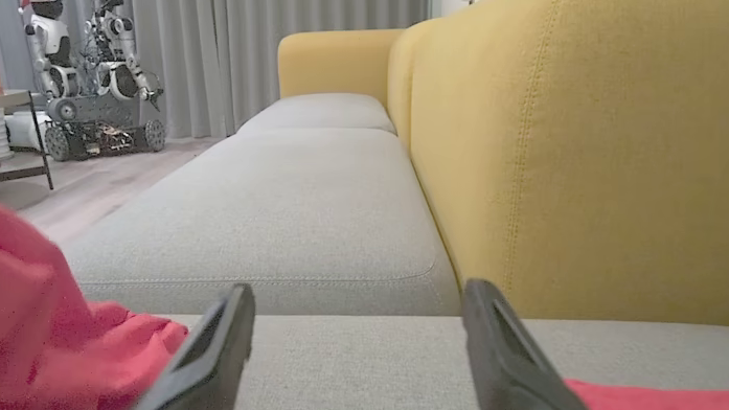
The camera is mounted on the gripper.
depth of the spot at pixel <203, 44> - 364.9 centimeters
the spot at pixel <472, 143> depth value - 65.8 centimeters
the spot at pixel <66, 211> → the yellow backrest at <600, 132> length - 212.5 centimeters
